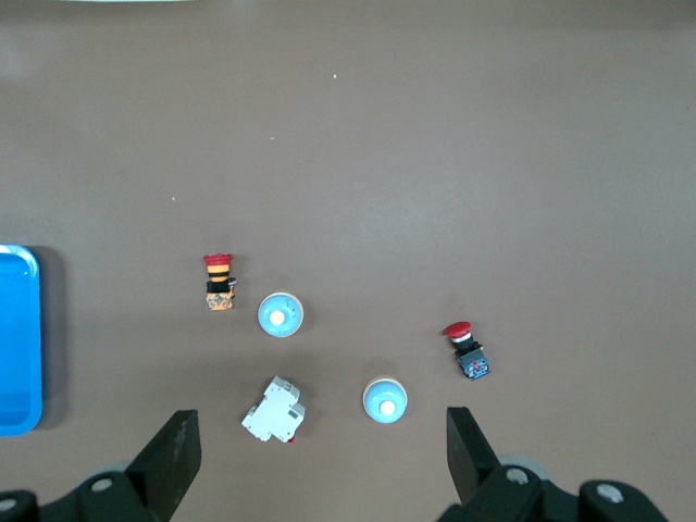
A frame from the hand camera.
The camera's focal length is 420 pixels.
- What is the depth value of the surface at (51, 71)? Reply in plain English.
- Close to 596 millimeters.
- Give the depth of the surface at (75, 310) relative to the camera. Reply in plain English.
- I'd say 604 millimeters.
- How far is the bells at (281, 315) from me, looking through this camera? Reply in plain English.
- The bells at (281, 315) sits about 572 millimeters away.
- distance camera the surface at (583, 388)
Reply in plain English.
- 628 millimeters, roughly.
